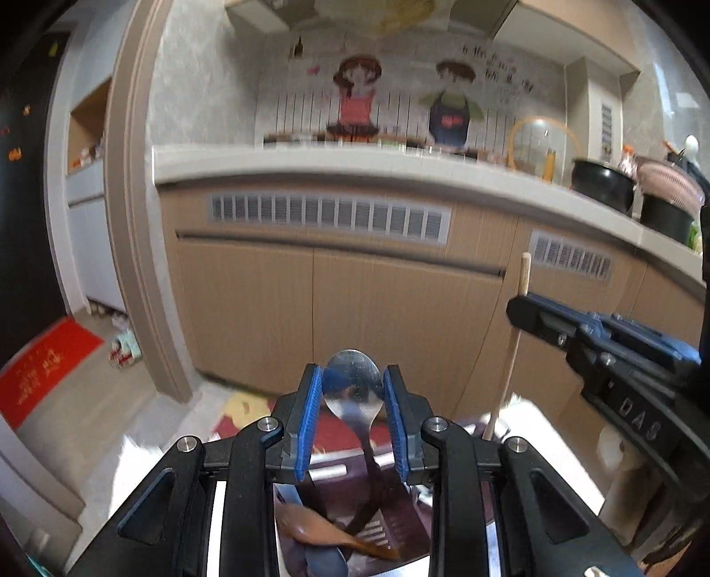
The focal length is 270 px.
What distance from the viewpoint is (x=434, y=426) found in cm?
7.7

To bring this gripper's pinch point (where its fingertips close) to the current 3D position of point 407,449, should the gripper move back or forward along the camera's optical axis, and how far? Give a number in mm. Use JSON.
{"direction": "back", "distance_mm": 59}

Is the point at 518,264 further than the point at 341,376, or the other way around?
the point at 518,264

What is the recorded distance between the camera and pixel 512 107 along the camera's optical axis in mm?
774

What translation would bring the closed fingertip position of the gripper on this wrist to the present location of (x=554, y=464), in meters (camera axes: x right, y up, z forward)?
(0.272, -0.187, 0.115)

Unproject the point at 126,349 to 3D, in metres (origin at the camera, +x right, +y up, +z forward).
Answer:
(-1.135, -0.240, 0.998)

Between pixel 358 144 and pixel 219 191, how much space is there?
0.66 metres

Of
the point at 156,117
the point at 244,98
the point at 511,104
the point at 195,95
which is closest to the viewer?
the point at 156,117

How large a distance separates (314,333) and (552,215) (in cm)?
67.0

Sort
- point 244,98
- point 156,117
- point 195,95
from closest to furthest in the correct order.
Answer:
point 156,117
point 195,95
point 244,98

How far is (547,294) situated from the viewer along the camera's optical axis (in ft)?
1.81

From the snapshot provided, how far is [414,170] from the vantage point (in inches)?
18.79

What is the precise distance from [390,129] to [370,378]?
3.657 ft

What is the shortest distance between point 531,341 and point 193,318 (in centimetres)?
103.5

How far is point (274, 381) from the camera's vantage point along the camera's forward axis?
86.3cm

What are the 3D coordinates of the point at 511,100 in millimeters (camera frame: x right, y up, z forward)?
(657, 837, 760)

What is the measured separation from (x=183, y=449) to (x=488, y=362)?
74.4 cm

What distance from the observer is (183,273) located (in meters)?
0.73

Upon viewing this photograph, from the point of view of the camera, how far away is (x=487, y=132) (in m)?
0.86

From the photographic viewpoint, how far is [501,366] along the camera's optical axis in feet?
2.18

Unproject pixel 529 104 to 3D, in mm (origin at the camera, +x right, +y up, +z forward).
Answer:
(740, 833, 744)

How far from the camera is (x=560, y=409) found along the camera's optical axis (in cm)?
70.8

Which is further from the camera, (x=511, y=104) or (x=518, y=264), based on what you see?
(x=511, y=104)

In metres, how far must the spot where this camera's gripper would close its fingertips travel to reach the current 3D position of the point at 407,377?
0.65

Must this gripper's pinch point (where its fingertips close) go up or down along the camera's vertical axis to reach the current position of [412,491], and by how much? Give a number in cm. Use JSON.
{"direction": "down", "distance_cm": 10.4}

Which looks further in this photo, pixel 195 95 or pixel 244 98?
pixel 244 98

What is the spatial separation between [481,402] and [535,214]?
56.5cm
